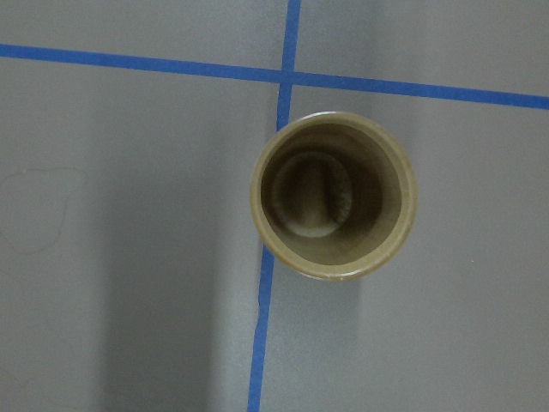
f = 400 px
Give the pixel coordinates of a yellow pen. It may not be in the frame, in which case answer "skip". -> skip
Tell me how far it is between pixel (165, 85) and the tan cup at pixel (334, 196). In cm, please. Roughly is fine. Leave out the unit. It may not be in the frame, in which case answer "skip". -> 16
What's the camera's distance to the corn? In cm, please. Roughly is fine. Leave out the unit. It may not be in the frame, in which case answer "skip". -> skip
